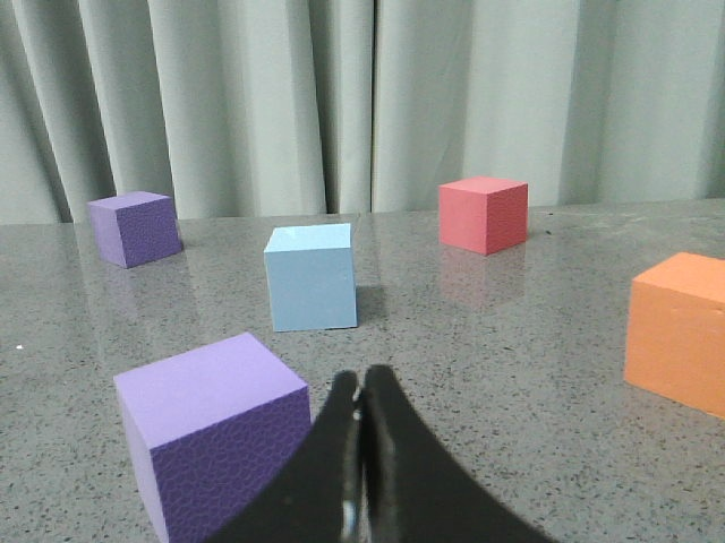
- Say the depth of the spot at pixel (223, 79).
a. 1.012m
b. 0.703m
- b.
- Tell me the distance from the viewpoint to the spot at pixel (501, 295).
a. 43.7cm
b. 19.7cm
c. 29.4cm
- a.
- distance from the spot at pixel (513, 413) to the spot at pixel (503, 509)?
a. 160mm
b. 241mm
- b.
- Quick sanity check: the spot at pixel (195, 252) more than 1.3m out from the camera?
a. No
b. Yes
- a.
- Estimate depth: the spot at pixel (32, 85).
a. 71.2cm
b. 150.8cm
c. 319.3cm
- a.
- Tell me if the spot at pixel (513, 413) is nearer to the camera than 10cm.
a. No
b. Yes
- a.
